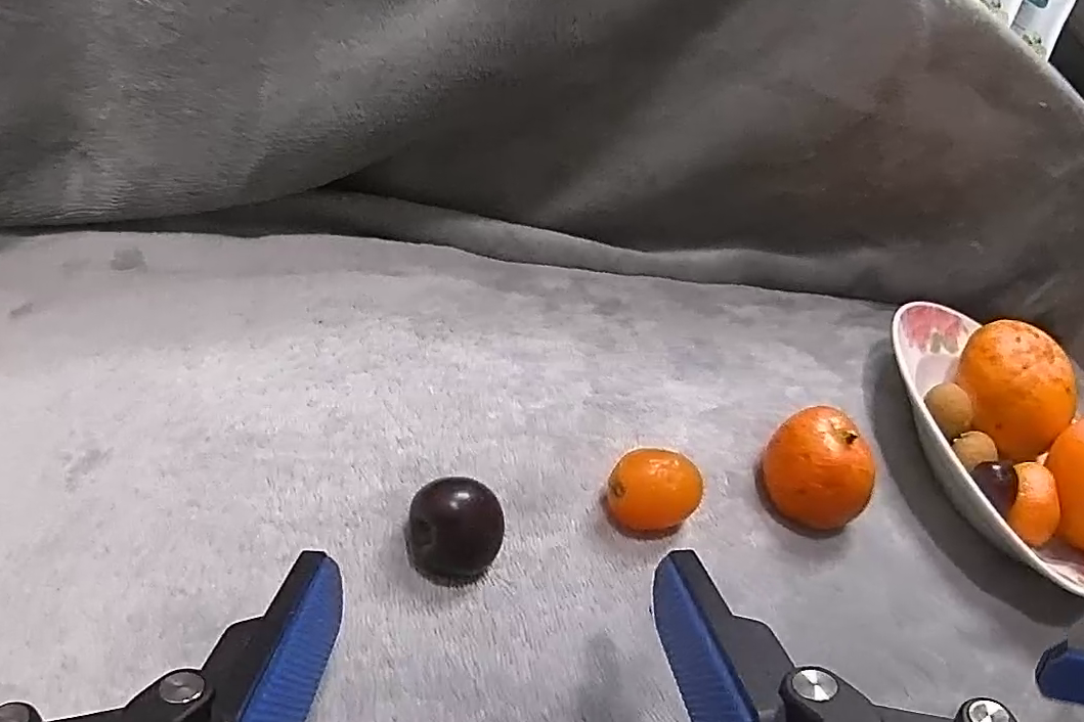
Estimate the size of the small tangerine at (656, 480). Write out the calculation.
True size ≈ 2.6 cm
Edges: (647, 538), (662, 448)
Apparent size = √((662 − 647)² + (538 − 448)²) = 91 px
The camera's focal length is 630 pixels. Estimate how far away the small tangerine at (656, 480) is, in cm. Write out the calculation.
Depth = focal length × true size / apparent size = 630 × 2.6 / 91 = 18.0 cm
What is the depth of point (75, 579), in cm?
12.4
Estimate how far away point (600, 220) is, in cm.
27.4
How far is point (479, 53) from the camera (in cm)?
19.1
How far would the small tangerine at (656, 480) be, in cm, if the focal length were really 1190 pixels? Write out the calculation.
Depth = focal length × true size / apparent size = 1190 × 2.6 / 91 = 34.0 cm
